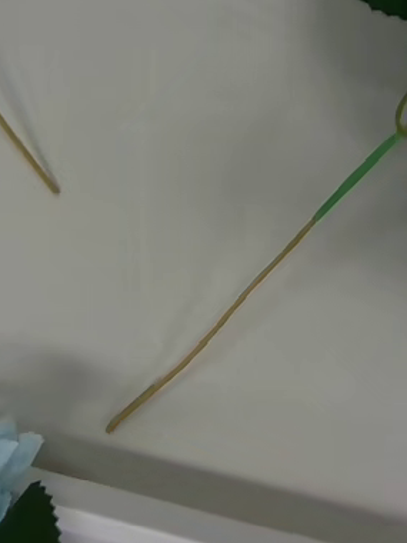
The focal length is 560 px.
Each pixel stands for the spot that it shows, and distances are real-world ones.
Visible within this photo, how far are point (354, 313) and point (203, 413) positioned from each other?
0.093 meters

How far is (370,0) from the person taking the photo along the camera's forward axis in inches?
10.00

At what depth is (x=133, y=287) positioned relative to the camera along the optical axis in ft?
0.960

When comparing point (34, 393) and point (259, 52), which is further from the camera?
point (34, 393)

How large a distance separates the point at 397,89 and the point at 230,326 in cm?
14.0

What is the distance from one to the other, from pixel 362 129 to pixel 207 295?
0.362 feet

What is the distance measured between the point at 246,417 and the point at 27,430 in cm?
12.2

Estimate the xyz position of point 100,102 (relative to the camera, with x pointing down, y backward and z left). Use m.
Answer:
(-0.088, -0.285, 0.053)

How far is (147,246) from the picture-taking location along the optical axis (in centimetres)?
28.9

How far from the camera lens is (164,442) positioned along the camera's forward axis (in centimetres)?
29.9

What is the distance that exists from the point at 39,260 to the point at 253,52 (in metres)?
0.154

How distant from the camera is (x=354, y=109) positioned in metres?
0.269

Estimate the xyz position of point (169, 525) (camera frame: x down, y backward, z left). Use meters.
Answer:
(0.120, -0.268, 0.016)

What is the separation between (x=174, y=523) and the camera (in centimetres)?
27.0

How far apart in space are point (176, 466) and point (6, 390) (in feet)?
0.336

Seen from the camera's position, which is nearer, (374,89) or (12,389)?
(374,89)

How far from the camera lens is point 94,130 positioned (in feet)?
0.940

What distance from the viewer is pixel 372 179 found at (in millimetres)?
271

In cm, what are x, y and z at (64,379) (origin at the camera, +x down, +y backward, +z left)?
(5.9, -30.3, 7.5)

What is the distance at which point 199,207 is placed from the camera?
0.930ft

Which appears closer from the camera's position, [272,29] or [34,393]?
[272,29]
